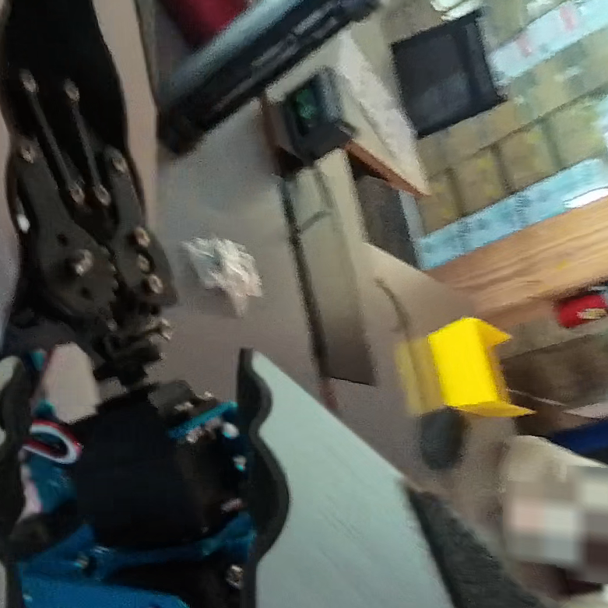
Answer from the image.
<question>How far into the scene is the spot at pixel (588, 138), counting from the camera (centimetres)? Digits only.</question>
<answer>446</answer>
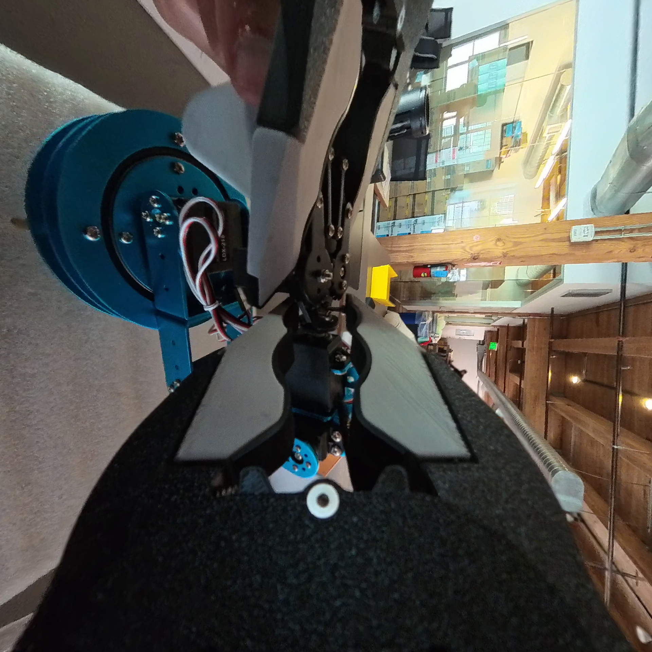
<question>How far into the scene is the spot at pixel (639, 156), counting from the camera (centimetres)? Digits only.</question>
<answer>208</answer>
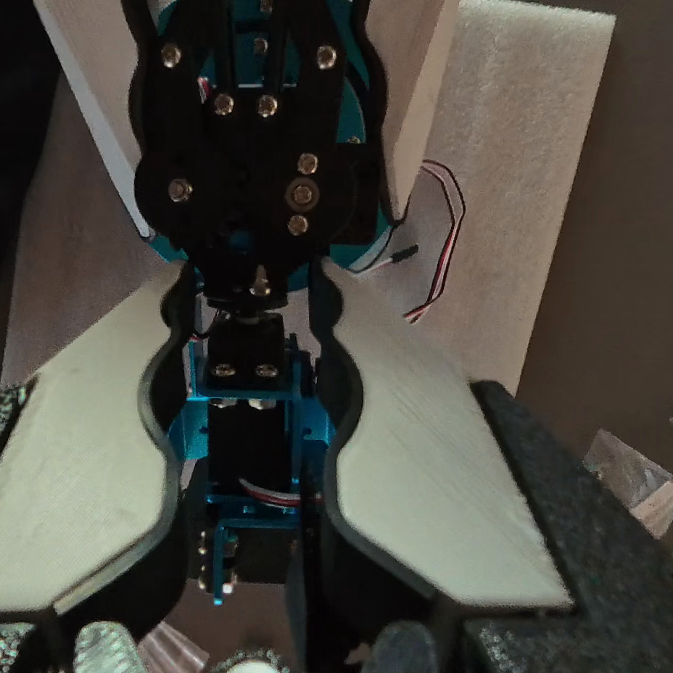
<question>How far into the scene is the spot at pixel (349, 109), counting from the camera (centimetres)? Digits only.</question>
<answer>15</answer>
